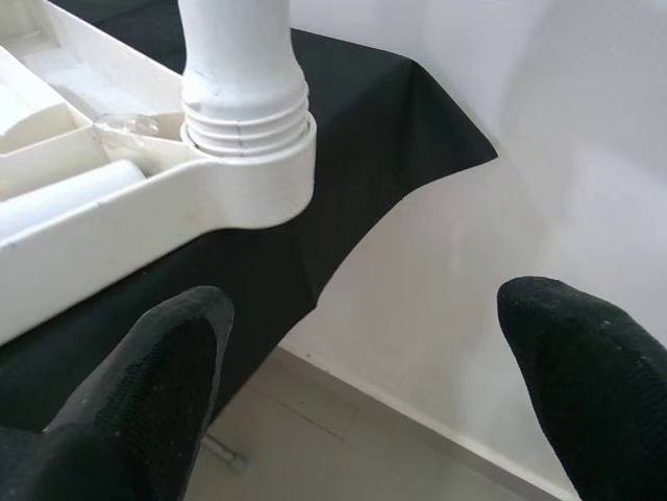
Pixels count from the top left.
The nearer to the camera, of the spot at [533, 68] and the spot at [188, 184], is the spot at [188, 184].
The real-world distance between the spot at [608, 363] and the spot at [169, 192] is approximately 183 mm.
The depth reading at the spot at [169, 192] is 197 mm.
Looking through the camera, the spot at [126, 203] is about 185 mm away.
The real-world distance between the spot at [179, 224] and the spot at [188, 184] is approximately 22 mm.
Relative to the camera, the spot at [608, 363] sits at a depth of 69 mm.
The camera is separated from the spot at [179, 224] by 212 mm.
